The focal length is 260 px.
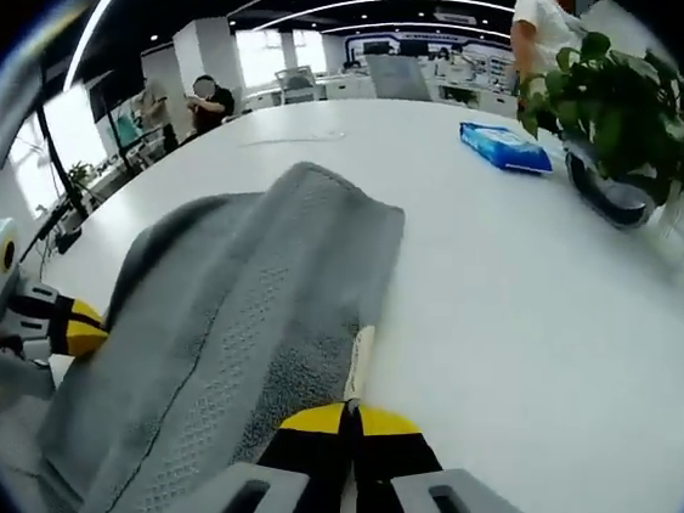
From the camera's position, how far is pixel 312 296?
14.6 centimetres

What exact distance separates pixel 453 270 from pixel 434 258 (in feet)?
0.06

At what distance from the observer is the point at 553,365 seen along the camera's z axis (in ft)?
0.35

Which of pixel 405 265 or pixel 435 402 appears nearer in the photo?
pixel 435 402

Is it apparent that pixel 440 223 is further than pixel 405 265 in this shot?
Yes

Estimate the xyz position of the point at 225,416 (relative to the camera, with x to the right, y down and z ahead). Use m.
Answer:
(-0.056, 0.073, 0.094)

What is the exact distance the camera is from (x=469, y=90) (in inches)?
75.57

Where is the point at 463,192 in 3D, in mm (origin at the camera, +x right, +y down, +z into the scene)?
(137, -75, 263)

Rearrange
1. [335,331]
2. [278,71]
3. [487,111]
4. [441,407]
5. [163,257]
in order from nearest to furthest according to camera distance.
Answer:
[441,407], [335,331], [163,257], [487,111], [278,71]

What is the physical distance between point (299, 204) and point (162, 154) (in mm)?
2260

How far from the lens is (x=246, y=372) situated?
11.0 cm

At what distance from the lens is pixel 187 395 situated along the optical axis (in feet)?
0.33

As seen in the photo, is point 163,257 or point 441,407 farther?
point 163,257

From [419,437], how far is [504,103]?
104.74 inches

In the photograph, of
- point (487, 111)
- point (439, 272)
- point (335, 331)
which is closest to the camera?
point (335, 331)

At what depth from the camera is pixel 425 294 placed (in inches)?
6.40

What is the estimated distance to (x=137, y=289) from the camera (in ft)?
0.58

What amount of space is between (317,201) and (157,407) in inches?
7.18

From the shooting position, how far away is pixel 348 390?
4.43 inches

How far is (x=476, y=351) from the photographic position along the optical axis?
126 mm

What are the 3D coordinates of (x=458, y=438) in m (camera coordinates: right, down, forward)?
(0.057, 0.086, 0.092)

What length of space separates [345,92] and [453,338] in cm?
275.5

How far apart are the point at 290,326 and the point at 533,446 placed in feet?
0.49
